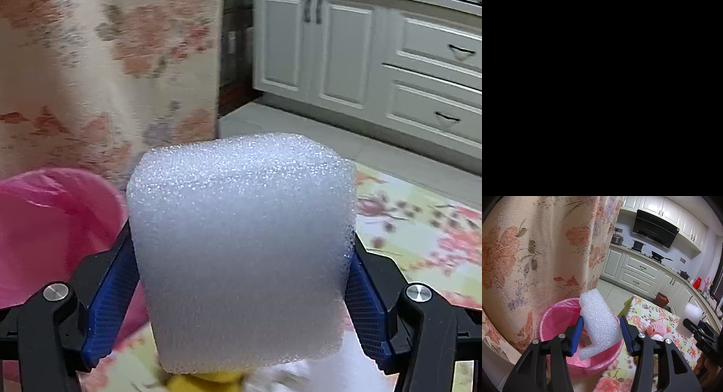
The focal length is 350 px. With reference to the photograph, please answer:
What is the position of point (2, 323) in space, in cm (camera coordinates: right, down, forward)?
(-5.9, 3.5, 6.9)

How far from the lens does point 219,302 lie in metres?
0.094

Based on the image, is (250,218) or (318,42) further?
(318,42)

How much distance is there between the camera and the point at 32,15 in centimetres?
30.0

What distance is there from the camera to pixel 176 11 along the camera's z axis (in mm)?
489

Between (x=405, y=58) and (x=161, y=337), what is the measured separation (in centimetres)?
164.0

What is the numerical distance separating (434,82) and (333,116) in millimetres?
613

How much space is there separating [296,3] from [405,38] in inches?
23.23

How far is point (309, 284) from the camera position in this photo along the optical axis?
3.79 inches

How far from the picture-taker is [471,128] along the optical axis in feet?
4.416

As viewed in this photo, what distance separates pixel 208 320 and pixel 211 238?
0.027 metres

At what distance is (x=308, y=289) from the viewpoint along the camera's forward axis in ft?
0.318

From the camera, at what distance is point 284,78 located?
6.155 ft

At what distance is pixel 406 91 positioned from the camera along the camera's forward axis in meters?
1.471

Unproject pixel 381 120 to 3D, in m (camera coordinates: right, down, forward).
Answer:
(0.712, -0.360, 1.635)

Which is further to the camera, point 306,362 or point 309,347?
point 306,362

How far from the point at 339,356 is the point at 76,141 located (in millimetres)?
386

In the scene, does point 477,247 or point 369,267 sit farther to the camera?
point 477,247

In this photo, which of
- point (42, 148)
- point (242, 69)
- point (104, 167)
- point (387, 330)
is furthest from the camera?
point (242, 69)

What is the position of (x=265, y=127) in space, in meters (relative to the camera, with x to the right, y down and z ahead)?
(0.133, -0.367, 1.878)

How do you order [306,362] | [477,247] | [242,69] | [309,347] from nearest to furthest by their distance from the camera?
[309,347] < [306,362] < [477,247] < [242,69]

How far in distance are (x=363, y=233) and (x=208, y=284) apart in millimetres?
352

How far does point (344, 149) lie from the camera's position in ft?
5.500
